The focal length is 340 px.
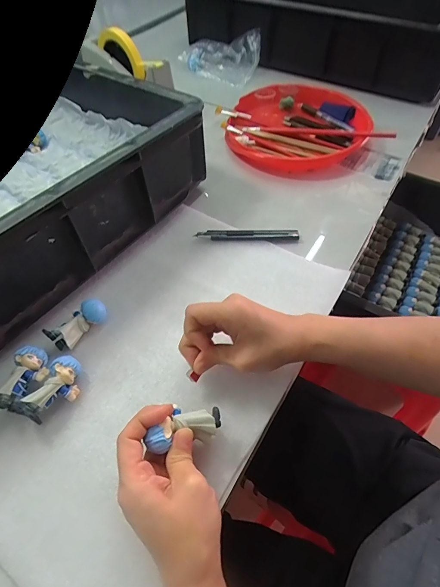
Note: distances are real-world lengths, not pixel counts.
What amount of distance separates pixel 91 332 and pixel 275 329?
20.5cm

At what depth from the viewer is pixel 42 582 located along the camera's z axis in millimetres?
248

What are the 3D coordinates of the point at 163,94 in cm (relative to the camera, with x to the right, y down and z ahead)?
(-7.3, -25.8, 44.6)

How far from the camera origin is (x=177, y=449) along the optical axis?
0.27 meters

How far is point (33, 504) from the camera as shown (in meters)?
0.28

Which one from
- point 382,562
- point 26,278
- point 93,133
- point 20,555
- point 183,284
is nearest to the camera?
point 20,555

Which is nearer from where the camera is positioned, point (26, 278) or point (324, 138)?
point (26, 278)

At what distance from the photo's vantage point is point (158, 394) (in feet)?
1.09

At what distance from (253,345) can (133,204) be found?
24.8cm

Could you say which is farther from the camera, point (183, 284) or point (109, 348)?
point (183, 284)

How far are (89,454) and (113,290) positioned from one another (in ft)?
0.60

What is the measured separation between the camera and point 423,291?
2.334 feet

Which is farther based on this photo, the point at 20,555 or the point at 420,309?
the point at 420,309

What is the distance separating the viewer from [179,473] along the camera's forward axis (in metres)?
0.25

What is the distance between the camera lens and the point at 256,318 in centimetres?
28.9

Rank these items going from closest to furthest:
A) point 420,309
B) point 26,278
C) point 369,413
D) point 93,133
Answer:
point 26,278 → point 369,413 → point 93,133 → point 420,309

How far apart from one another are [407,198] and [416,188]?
2.9cm

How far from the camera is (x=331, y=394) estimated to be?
0.49 m

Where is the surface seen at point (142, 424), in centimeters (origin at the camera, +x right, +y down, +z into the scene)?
(-5.9, 9.9, 26.2)

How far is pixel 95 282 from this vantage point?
0.42 m

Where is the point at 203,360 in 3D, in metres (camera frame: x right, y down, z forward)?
(-0.015, 0.061, 0.315)

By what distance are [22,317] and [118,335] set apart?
104mm
